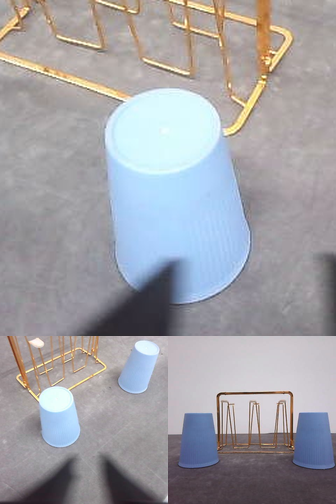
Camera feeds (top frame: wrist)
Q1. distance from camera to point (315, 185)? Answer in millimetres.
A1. 381 millimetres.

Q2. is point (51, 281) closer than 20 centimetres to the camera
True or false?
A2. False.

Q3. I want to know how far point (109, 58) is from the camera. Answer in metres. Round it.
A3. 0.48 metres.

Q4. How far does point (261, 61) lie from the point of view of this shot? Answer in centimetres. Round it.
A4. 43 centimetres.

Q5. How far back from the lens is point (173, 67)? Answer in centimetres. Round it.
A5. 47 centimetres.

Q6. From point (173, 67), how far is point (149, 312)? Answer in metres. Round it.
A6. 0.38 metres.

